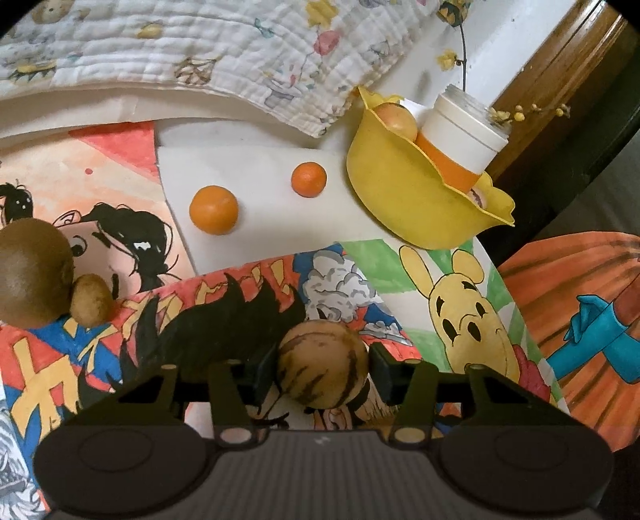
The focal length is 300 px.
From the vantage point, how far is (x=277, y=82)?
0.21 m

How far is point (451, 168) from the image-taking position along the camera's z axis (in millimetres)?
257

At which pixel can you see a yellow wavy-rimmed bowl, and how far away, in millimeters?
[404,192], 255 millimeters

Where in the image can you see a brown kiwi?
[31, 275]

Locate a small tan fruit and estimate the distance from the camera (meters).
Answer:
(91, 300), 0.117 meters

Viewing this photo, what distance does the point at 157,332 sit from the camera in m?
0.14

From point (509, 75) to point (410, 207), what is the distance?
294 mm

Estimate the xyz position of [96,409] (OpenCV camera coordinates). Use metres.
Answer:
(-0.062, 0.036, 0.057)

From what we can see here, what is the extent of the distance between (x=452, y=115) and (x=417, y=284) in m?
0.17

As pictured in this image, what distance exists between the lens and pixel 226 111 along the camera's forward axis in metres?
0.23

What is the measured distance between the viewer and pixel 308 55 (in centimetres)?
19.7

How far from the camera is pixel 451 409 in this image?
0.651 ft

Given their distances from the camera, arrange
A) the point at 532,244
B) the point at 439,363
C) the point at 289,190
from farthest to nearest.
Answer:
the point at 532,244
the point at 289,190
the point at 439,363

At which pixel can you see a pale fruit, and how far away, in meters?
(397,116), 0.258 meters

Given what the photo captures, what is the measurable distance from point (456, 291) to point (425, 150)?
163 millimetres

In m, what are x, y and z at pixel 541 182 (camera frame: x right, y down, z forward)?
(0.446, -0.193, 0.462)

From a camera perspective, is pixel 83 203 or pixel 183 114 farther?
pixel 183 114

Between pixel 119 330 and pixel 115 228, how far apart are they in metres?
0.08

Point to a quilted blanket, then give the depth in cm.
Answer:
[180, 48], 14.3 cm

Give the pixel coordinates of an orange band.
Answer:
(451, 167)

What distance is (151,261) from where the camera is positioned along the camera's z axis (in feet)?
0.55

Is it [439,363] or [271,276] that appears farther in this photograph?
[439,363]

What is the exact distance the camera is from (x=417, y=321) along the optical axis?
0.842ft
